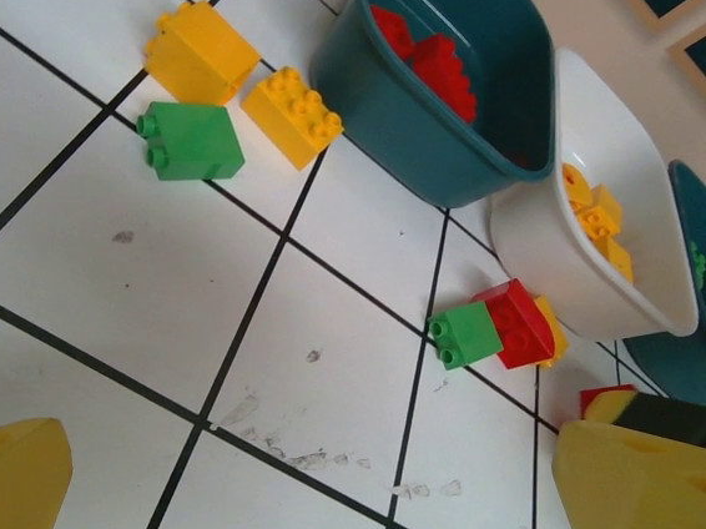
[INFO] tool tip to the yellow brick at [200, 59]: 0.186 m.
[INFO] required lateral move for the small green brick at [191, 140]: Left.
[INFO] axial distance tip to the small green brick at [191, 140]: 0.152 m.
